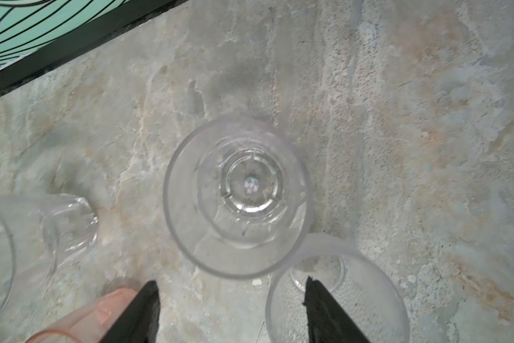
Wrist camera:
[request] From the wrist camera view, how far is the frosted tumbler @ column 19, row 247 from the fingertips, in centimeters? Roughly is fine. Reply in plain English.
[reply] The gap from the gripper tips to the frosted tumbler @ column 19, row 247 is around 17 centimetres.
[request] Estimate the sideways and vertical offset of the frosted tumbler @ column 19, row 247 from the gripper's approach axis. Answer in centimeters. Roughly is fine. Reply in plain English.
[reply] The alignment correction needed for the frosted tumbler @ column 19, row 247 in the end effector's frame is 15 centimetres to the left and 5 centimetres down.
